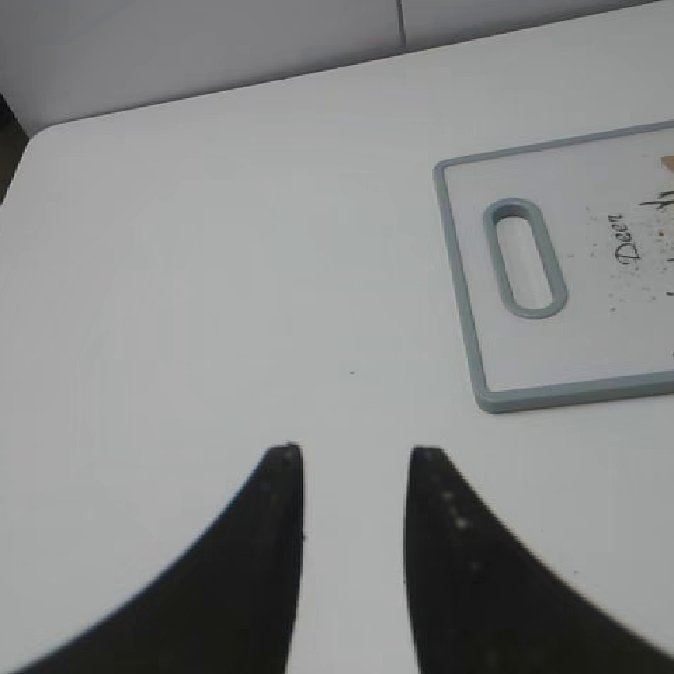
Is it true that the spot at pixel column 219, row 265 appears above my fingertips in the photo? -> yes
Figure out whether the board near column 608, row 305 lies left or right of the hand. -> right
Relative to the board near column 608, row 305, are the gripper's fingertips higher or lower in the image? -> lower
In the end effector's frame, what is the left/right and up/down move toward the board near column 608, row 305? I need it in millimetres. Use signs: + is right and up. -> 158, -69
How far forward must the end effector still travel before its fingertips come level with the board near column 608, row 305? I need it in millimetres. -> 296
